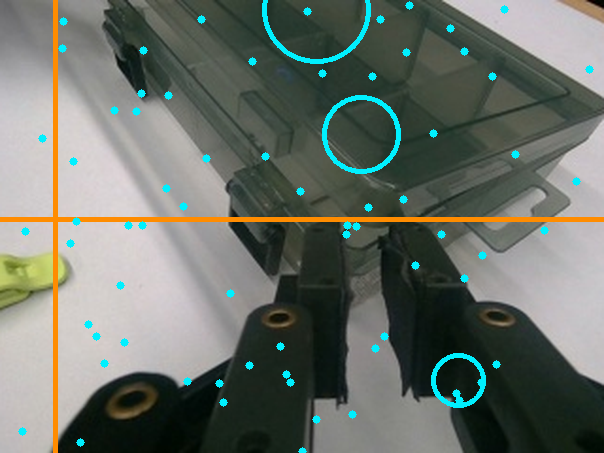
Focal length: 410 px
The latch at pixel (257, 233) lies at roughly eleven centimetres from the camera.
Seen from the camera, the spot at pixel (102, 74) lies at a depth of twenty-one centimetres.
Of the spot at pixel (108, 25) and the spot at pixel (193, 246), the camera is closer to the spot at pixel (193, 246).
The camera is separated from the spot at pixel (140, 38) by eighteen centimetres.
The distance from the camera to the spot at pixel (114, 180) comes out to seventeen centimetres.
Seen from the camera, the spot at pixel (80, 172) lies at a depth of seventeen centimetres.
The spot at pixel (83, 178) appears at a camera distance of seventeen centimetres.
